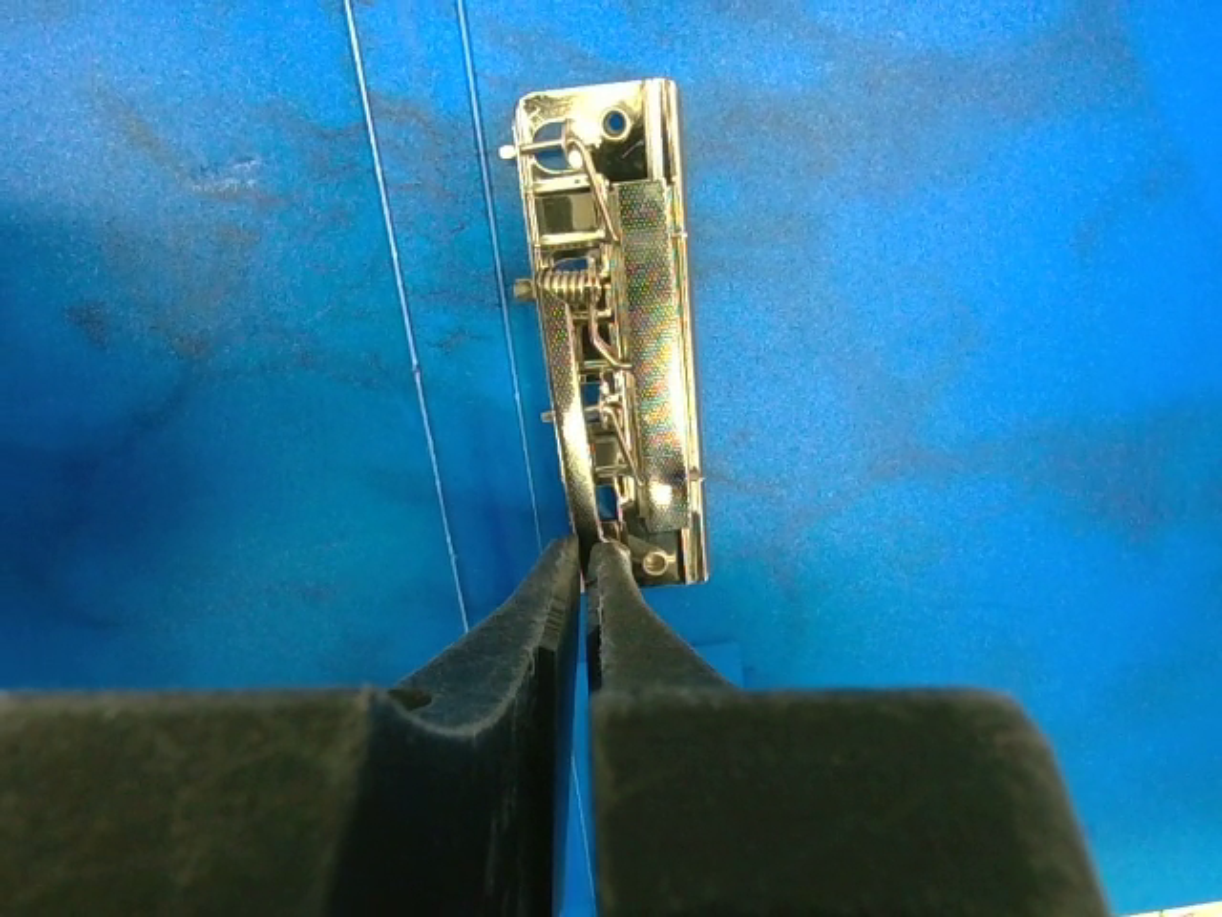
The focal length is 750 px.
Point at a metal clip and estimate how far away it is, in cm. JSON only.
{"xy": [596, 148], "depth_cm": 12.9}
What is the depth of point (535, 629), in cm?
9.7
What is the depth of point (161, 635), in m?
0.15
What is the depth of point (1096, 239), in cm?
15.4
